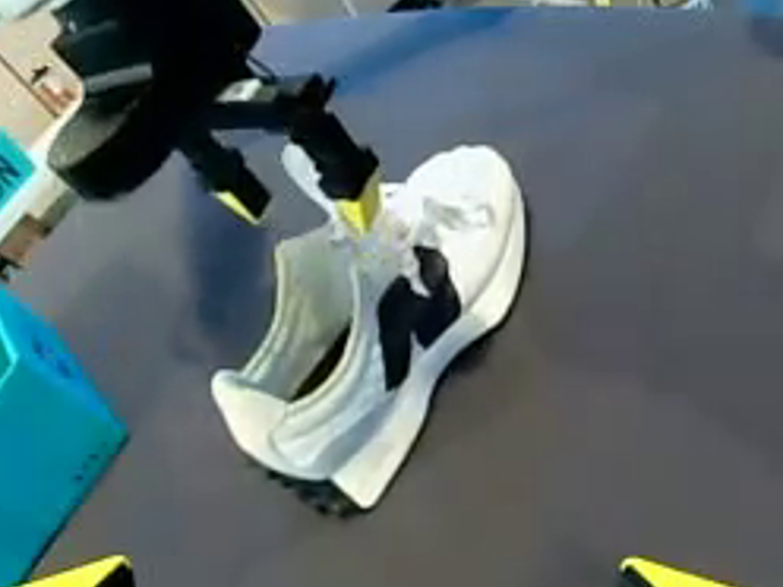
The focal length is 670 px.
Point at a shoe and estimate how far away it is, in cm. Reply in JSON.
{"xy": [380, 304], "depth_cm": 40.1}
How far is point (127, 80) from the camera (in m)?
0.265
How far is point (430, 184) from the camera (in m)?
0.452
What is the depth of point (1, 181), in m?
1.699
